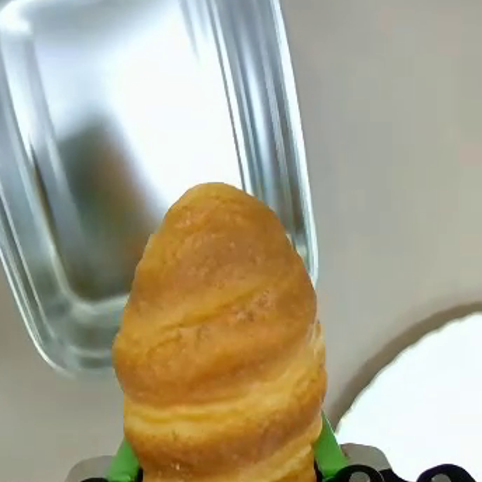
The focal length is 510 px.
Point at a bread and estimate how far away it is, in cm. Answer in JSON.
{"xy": [224, 377], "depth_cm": 10.5}
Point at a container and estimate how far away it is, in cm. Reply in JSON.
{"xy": [108, 124], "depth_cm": 22.8}
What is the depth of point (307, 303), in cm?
11.2
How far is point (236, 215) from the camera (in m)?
0.107
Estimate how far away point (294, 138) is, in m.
0.196
